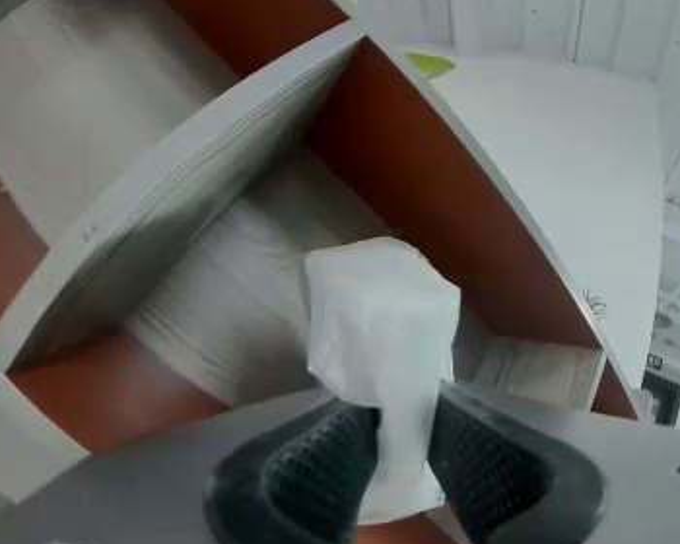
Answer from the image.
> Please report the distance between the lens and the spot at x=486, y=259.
20.7 cm from the camera.
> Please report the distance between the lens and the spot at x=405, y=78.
12.6 cm from the camera.
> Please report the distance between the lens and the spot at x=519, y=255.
17.7 cm from the camera.
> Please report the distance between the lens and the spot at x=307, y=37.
14.0 cm from the camera.
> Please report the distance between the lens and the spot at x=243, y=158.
14.8 cm from the camera.
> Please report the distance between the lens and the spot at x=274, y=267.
23.3 cm from the camera.
